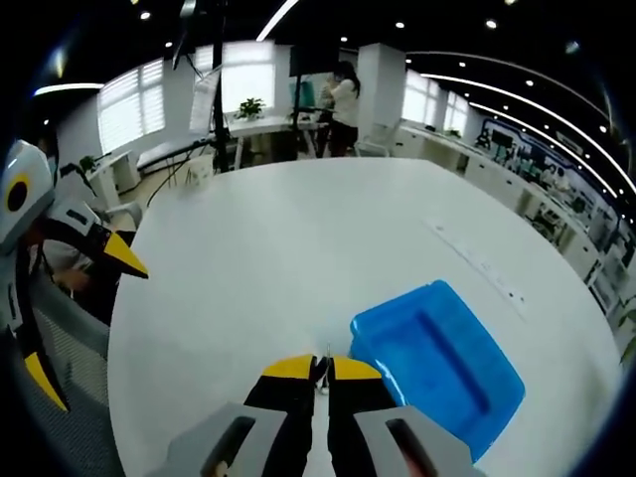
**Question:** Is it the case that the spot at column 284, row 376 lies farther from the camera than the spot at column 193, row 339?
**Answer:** No

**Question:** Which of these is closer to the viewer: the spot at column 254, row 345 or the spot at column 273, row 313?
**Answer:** spot at column 254, row 345

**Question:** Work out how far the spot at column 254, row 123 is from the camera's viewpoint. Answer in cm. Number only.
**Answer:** 192.5

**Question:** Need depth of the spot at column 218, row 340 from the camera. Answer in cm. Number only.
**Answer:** 19.1

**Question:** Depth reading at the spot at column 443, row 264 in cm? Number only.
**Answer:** 30.3

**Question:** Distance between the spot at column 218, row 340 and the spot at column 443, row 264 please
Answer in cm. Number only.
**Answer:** 33.7

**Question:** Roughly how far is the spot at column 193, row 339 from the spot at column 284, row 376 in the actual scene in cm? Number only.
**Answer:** 17.0

